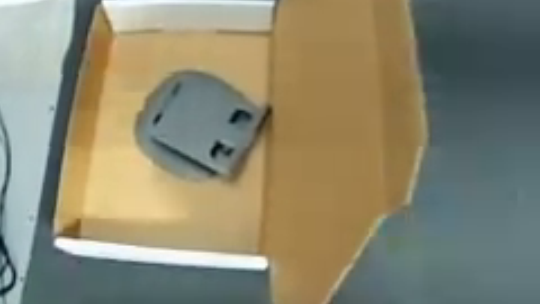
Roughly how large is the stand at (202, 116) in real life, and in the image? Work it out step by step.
True size ≈ 7.9 cm
Edges: (171, 170), (224, 81)
Size in pixels = √((224 − 171)² + (170 − 81)²) = 104 px
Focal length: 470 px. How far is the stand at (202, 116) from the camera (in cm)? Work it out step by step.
Depth = focal length × true size ÷ size in pixels = 470 × 7.9 ÷ 104 = 35.7 cm
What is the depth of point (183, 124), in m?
0.352
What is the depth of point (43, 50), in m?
1.303
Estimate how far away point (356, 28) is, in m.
0.197
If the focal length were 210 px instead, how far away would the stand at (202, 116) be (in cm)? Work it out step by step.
Depth = focal length × true size ÷ size in pixels = 210 × 7.9 ÷ 104 = 16.0 cm
